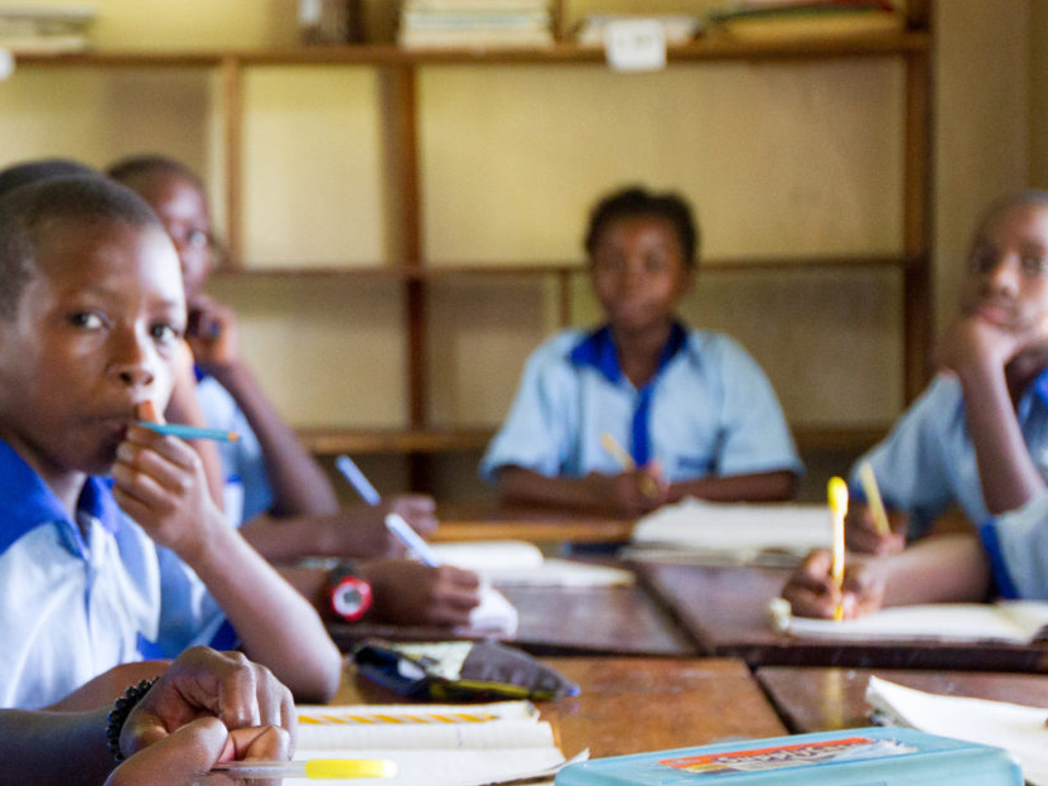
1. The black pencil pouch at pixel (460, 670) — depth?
69.3 in
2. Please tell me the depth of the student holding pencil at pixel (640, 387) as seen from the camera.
137.1 in
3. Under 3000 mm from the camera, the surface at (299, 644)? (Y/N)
Y
